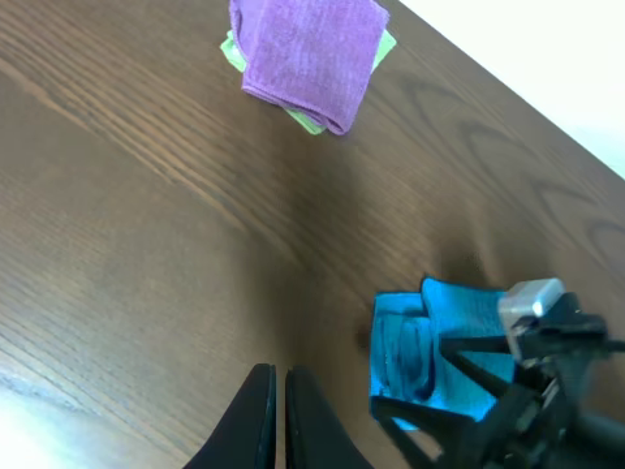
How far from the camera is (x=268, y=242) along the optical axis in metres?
0.379

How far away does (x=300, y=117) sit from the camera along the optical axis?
1.379 feet

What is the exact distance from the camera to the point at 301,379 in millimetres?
82

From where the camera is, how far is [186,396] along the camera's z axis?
0.322 meters

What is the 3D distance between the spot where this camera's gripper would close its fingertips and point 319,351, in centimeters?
28.6

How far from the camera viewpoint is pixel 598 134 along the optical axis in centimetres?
57.8

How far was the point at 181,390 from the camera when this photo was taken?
0.321 meters

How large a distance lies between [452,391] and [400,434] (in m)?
0.128

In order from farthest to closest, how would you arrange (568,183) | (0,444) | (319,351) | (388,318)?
(568,183) > (388,318) > (319,351) > (0,444)

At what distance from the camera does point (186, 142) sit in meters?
0.372

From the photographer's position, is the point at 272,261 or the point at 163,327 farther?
the point at 272,261

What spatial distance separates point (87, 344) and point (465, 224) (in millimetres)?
384

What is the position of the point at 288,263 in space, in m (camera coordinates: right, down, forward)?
(-0.022, 0.026, 0.381)

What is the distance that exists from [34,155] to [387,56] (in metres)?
0.377

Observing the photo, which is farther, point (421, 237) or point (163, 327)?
point (421, 237)

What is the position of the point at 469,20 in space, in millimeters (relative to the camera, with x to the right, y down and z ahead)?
(190, -261, 529)

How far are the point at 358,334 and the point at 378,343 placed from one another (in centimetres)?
2.0

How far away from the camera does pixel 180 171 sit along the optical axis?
36.3cm

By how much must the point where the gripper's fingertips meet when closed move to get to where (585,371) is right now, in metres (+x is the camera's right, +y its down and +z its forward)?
(0.179, 0.052, 0.183)

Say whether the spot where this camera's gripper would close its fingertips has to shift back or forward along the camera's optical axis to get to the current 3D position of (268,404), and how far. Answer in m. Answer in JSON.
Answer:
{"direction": "back", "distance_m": 0.022}

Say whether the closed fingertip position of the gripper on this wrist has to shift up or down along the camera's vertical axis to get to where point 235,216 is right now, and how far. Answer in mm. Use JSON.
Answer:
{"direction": "up", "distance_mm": 50}

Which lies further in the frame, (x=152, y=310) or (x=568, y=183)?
(x=568, y=183)

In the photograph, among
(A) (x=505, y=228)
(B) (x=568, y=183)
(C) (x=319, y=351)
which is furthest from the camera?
(B) (x=568, y=183)

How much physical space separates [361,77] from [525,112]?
0.899ft

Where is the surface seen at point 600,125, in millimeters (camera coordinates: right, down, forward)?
(367, -139, 567)

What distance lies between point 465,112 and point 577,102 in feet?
0.521

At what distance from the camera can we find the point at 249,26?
36.8 cm
